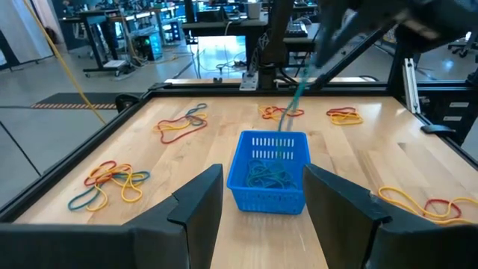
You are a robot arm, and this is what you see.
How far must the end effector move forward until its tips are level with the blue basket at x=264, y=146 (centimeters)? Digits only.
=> 31.2
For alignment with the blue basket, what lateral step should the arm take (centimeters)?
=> right: 3.2
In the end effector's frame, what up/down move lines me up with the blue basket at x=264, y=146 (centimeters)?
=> down: 11.0
